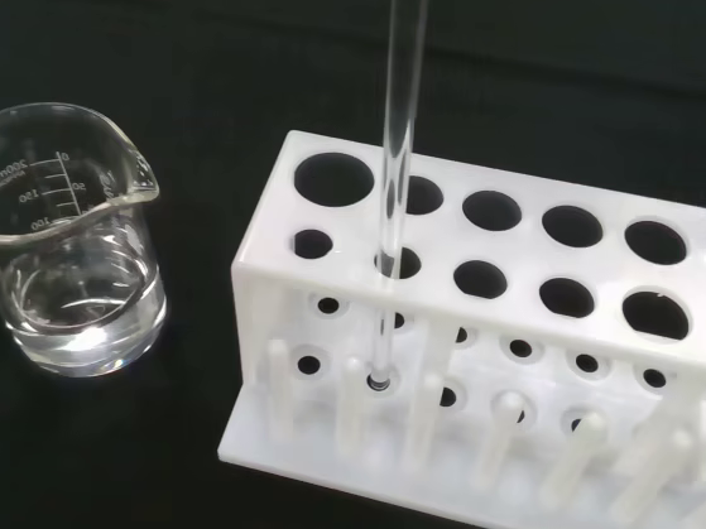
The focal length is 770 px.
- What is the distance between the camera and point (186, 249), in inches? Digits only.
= 14.7
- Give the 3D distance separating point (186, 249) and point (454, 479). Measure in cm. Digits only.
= 16.6
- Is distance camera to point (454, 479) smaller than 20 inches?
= yes
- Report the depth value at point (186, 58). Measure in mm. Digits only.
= 461
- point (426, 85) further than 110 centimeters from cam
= no
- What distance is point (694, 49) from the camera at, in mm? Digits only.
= 490
